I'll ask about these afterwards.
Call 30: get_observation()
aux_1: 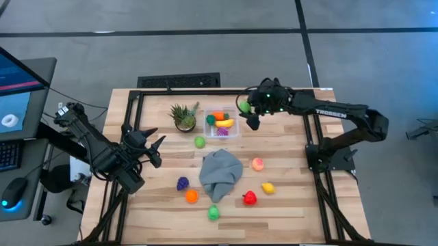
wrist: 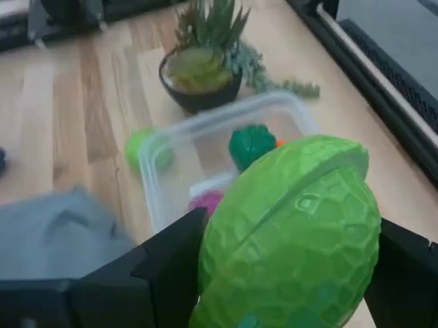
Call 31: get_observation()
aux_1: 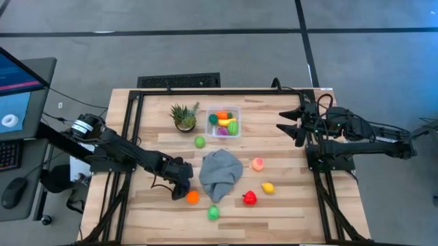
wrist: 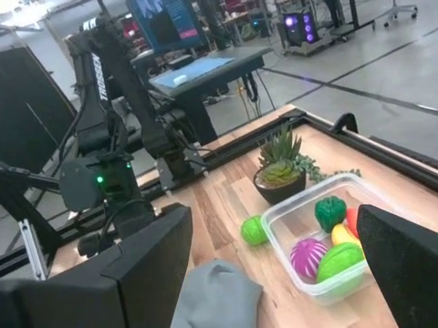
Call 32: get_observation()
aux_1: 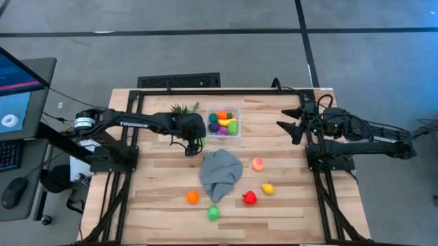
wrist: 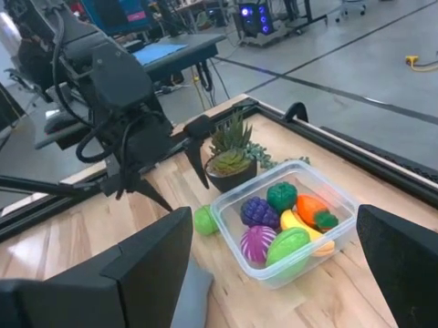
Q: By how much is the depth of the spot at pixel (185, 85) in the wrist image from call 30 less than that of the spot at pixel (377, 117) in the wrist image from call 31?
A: 1.963m.
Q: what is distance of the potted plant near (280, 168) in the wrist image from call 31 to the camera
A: 0.531m.
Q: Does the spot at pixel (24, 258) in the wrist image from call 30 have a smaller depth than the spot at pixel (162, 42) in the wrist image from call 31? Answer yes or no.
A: Yes.
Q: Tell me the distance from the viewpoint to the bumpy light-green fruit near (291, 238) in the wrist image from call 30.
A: 0.063m.
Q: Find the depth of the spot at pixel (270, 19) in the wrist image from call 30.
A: 0.484m.
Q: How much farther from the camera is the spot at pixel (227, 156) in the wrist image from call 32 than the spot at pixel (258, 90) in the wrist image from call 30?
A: 0.167m.
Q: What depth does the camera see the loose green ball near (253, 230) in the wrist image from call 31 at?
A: 0.490m.
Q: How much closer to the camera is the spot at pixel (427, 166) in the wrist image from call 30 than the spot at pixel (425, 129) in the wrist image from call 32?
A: 1.502m.
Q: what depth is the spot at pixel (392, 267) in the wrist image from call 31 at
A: 0.080m.
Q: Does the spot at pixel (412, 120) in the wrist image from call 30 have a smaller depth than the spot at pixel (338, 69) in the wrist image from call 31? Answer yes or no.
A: Yes.
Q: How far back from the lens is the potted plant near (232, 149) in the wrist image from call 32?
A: 0.551m.
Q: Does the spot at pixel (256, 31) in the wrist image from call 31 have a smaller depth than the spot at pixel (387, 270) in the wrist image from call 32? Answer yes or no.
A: No.
